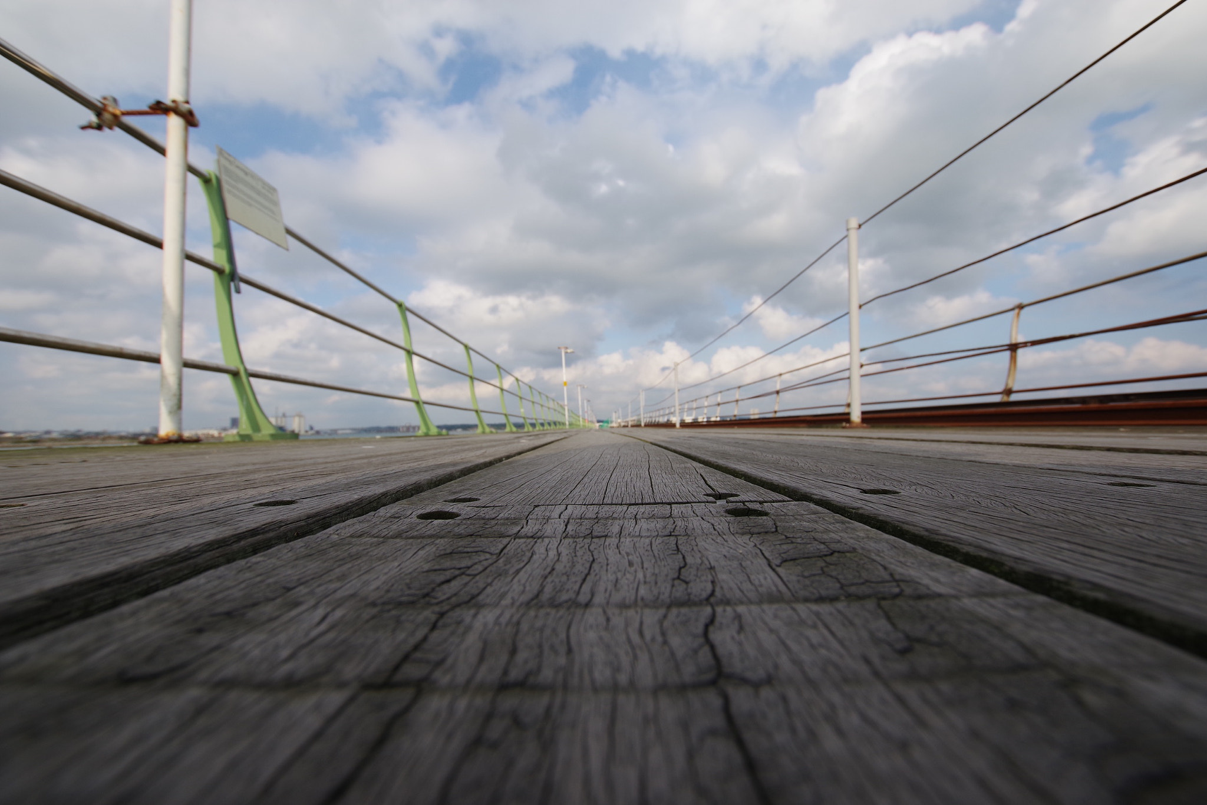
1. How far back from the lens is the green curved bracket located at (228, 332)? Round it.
8 feet
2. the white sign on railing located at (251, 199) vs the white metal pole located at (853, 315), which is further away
the white metal pole
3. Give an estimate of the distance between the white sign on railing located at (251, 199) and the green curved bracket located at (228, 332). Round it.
2 feet
